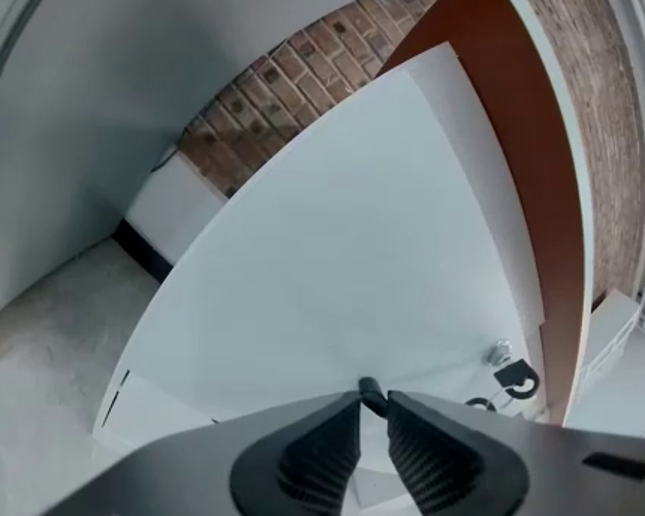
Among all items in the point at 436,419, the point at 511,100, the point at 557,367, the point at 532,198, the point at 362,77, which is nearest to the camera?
the point at 436,419

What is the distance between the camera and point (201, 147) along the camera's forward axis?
61.3 centimetres

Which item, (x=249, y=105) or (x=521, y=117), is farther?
(x=249, y=105)

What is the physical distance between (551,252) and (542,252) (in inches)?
0.51

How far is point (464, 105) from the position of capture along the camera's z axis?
11.5 cm

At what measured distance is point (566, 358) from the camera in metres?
0.171

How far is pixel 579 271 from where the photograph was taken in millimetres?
103

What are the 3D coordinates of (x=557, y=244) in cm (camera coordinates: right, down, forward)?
(17.9, -1.6, 11.7)

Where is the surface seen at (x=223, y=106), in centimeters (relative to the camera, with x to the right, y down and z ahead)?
(-28.7, -41.7, 57.6)

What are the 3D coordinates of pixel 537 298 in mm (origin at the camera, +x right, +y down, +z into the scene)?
(235, 40, 175)

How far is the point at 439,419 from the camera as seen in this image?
63 millimetres

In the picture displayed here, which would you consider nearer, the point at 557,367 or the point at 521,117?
the point at 521,117

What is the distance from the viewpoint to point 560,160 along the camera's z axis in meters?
0.081

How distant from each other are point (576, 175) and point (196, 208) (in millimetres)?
761

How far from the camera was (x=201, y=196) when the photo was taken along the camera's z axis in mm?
631

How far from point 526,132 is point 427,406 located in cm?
16.4

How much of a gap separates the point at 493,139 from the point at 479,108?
0.024 meters

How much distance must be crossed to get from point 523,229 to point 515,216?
1.8 centimetres

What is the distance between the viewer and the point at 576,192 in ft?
0.261

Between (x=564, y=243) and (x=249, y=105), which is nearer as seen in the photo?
(x=564, y=243)

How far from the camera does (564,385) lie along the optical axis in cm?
20.2

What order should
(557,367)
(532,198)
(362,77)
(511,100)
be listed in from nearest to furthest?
(511,100)
(532,198)
(557,367)
(362,77)

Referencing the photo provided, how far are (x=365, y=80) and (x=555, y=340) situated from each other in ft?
2.422
